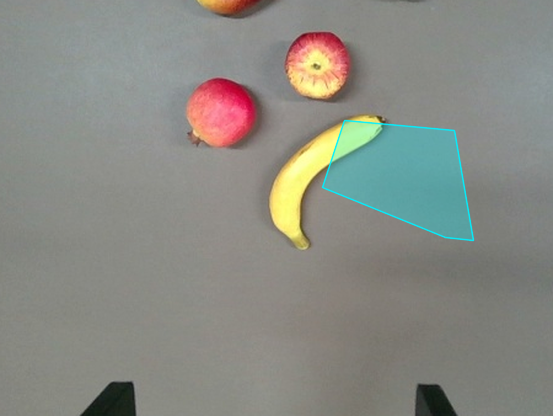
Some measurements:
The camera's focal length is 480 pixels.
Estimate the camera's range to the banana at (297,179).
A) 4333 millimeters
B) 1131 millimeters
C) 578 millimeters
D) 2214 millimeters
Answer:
C
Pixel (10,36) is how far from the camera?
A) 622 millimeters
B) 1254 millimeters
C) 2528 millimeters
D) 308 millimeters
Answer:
A
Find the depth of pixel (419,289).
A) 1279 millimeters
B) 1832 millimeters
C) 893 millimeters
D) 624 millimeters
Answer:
D
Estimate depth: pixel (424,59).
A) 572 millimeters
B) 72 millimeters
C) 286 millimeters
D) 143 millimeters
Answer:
A
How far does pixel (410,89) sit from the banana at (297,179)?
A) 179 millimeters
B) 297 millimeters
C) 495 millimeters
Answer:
A
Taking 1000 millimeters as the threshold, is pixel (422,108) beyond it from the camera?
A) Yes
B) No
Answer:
B
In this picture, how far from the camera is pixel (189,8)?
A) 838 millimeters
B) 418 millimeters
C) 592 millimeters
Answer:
C
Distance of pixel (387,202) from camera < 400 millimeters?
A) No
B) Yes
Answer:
A
